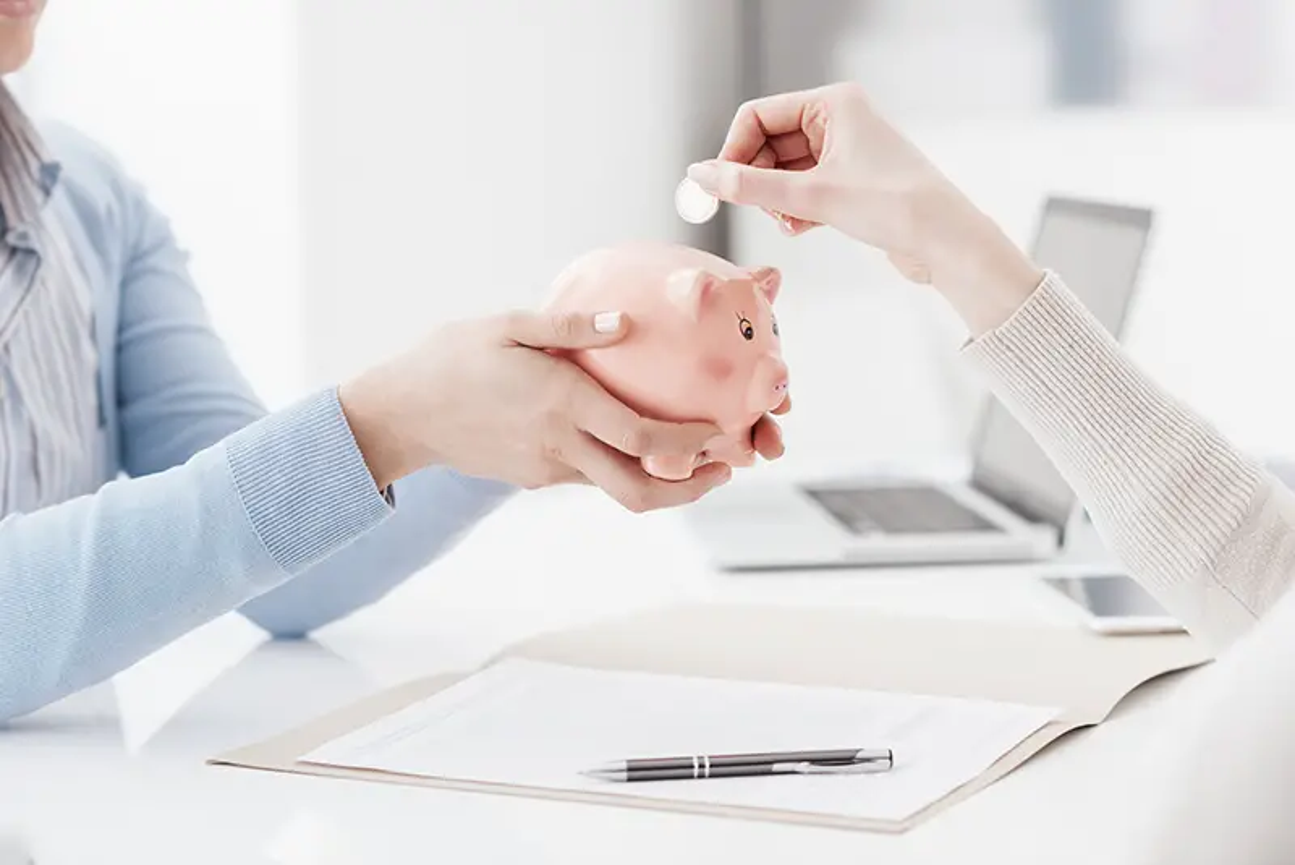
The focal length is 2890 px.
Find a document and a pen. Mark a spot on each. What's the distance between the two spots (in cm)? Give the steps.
Document: at (682, 724), depth ≈ 129.4 cm
Pen: at (750, 765), depth ≈ 122.0 cm
Offset across the image ≈ 2.9 cm
Depth offset = 129.4 - 122.0 = 7.4 cm
Total distance = sqrt(offset across the image^2 + depth offset^2) = sqrt(2.9^2 + 7.4^2) = 7.9 cm
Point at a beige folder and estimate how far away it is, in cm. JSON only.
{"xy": [810, 663], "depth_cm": 141.6}
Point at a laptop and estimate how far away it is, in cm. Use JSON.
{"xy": [1001, 452], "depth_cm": 193.7}
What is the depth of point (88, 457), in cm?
160.1
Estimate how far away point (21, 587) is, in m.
1.31
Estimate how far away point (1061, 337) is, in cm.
135.6
